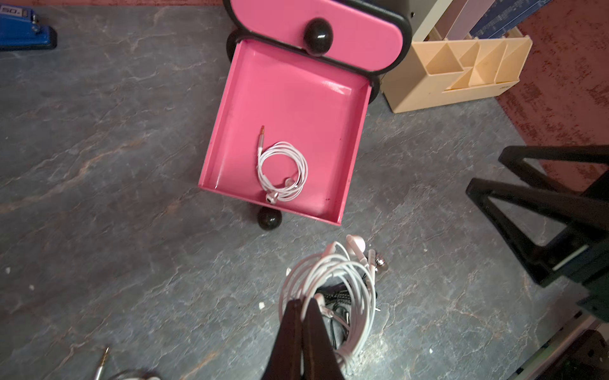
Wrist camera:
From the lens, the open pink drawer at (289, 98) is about 28.8 centimetres away.
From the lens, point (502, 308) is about 33.3 centimetres away.
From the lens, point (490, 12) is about 41.3 centimetres away.
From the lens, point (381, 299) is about 29.5 centimetres away.
